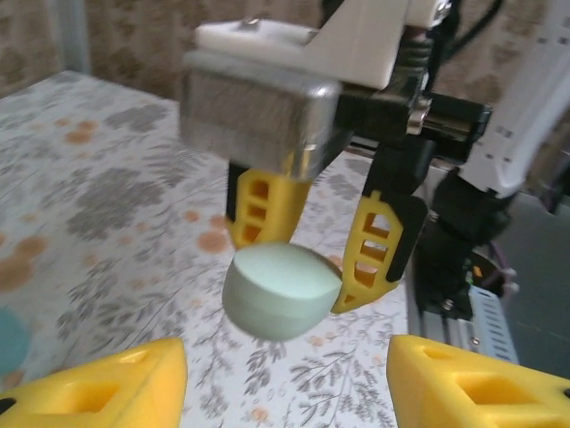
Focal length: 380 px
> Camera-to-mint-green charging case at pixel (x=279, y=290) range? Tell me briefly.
Its depth is about 13.7 cm.
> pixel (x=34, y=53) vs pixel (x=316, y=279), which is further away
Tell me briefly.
That's pixel (x=34, y=53).
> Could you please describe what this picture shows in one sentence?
A robotic gripper with yellow fingers is at a pale green object above a table with a floral-patterned covering, while another pair of yellow fingers appears in the foreground.
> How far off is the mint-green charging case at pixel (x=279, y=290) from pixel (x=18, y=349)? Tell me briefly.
Best guess: 28.7 cm.
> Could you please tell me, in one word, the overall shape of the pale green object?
Rounded
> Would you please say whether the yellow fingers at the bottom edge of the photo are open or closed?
They are open, with a gap between them.
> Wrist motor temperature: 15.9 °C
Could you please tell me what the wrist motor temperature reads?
15.9 °C
